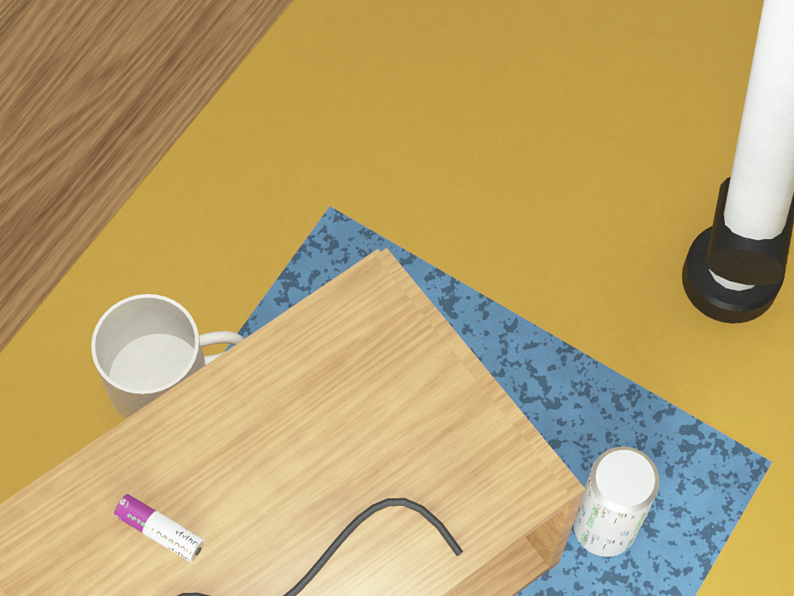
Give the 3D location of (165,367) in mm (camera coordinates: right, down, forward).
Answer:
(-199, 60, 1504)

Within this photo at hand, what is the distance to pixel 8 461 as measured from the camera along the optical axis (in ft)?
4.835

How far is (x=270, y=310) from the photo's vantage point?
153.0 cm

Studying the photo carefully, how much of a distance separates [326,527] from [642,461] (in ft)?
0.848

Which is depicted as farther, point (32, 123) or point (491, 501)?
point (32, 123)

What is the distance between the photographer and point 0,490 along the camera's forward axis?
57.62 inches

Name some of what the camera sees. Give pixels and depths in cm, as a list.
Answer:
- mug [149,349]: 151.0 cm
- can [616,500]: 132.4 cm

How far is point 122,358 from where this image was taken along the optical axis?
1.506 metres

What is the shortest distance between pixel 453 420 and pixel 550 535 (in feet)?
0.508

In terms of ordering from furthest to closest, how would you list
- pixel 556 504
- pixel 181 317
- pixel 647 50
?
1. pixel 647 50
2. pixel 181 317
3. pixel 556 504

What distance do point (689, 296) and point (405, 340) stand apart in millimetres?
341

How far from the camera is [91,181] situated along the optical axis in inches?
101.33

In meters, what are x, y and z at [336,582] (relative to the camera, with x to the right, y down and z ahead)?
(-0.043, 0.199, 1.226)

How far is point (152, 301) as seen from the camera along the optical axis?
145.1 cm

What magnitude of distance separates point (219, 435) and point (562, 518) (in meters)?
0.264

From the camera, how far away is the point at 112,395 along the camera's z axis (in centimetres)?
144.9

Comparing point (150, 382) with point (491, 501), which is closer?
point (491, 501)

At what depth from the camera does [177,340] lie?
1.514 m
